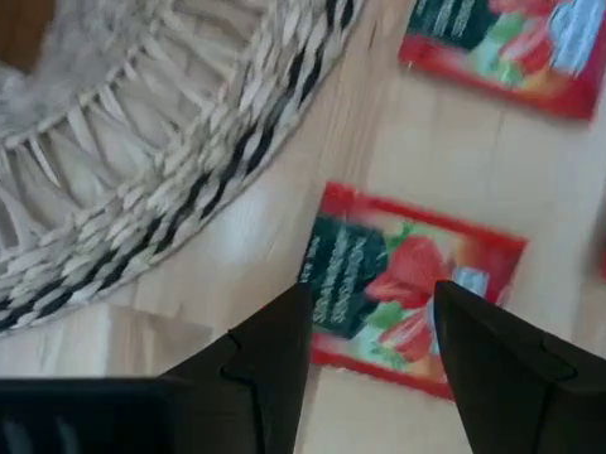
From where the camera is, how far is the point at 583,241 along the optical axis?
5.66 inches

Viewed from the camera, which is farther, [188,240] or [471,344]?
[188,240]

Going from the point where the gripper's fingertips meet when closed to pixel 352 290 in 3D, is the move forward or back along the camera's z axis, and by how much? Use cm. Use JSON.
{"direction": "forward", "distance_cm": 4.1}

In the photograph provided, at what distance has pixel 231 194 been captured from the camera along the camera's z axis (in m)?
0.15

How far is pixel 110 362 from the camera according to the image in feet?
0.53

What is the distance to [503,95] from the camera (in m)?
0.15

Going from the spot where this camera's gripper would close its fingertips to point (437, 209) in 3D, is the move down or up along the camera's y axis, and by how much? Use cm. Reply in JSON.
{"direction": "up", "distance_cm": 2.7}

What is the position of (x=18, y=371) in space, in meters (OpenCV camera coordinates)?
(-0.108, 0.055, 0.165)

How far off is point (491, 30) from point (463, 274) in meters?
0.09

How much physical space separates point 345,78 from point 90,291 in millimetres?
125

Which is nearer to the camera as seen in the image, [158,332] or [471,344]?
[471,344]

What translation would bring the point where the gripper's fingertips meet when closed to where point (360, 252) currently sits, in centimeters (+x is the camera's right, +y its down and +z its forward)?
(0.2, -1.1, 4.2)

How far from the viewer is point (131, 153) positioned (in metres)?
0.16

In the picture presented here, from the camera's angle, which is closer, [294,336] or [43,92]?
[294,336]

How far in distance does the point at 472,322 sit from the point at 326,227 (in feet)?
0.26

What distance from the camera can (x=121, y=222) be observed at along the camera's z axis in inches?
6.20

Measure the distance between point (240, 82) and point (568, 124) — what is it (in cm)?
12.4

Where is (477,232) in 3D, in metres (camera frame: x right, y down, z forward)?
(0.065, 0.002, 0.146)

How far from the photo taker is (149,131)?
0.16 m

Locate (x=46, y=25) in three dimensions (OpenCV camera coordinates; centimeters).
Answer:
(-9.5, -7.5, 16.1)

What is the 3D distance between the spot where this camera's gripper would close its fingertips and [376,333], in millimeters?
46

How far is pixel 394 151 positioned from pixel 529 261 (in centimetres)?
6.5

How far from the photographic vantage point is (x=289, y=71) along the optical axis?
0.15 meters

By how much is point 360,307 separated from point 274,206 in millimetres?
49

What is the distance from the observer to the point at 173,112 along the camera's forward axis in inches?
6.18
